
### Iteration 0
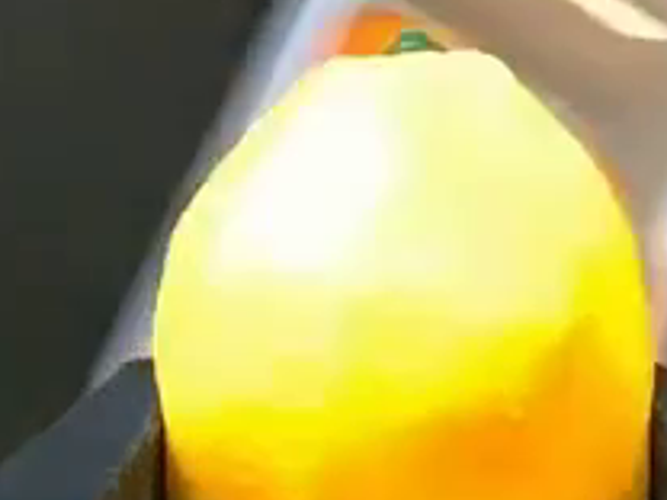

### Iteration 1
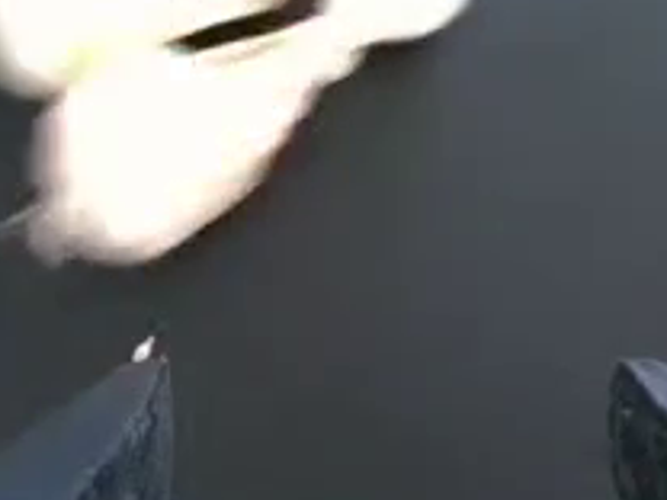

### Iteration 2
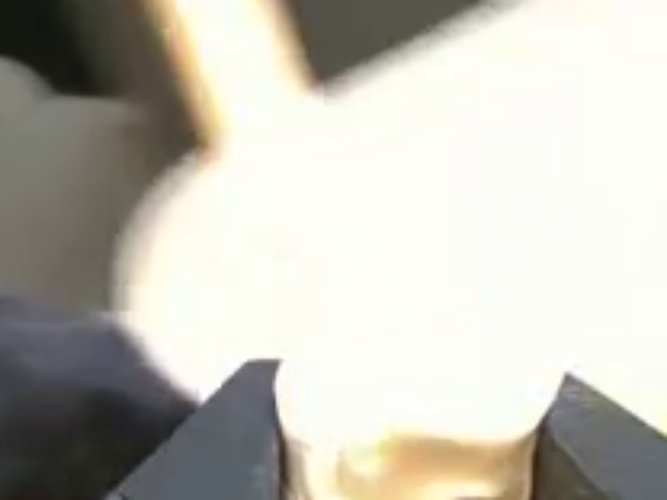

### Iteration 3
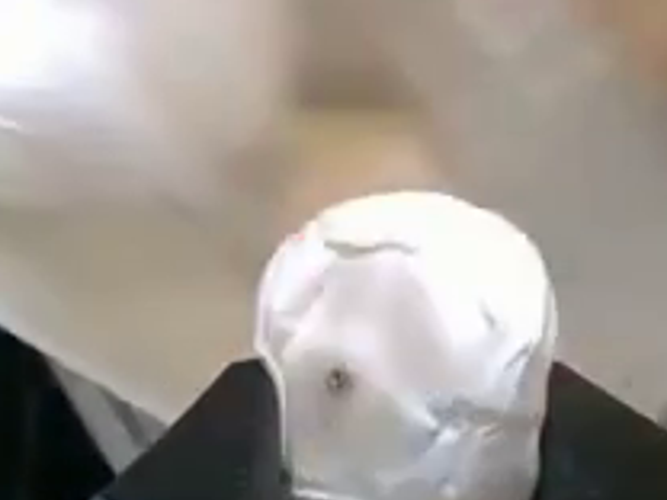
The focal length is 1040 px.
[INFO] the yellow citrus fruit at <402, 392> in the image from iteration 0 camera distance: 8.4 centimetres
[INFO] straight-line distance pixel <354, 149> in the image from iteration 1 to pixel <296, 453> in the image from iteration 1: 7.6 centimetres
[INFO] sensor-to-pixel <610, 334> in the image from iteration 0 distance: 9.1 centimetres
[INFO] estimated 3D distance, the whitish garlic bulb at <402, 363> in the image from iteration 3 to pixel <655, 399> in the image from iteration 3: 11.6 centimetres
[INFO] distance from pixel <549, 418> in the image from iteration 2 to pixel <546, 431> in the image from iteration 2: 0.2 centimetres
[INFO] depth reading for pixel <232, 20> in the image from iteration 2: 27.9 centimetres
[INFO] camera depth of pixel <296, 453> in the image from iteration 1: 24.7 centimetres
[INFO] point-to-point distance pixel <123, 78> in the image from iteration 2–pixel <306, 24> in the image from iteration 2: 5.5 centimetres
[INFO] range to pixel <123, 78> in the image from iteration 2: 29.0 centimetres
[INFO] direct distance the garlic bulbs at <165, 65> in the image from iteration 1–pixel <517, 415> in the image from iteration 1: 11.5 centimetres
